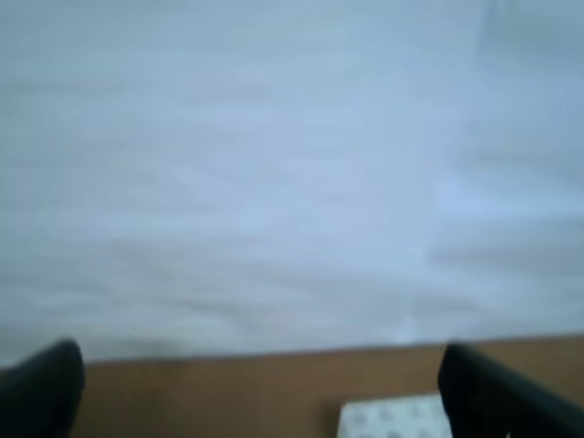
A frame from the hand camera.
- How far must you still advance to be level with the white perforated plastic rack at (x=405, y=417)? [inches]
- 8.2 inches
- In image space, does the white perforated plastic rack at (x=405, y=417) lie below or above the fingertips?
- below
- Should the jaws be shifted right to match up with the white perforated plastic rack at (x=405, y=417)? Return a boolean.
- true
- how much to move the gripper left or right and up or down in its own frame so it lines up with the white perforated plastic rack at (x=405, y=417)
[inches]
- 5.5 inches right, then 11.4 inches down
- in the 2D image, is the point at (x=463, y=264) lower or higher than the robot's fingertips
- higher
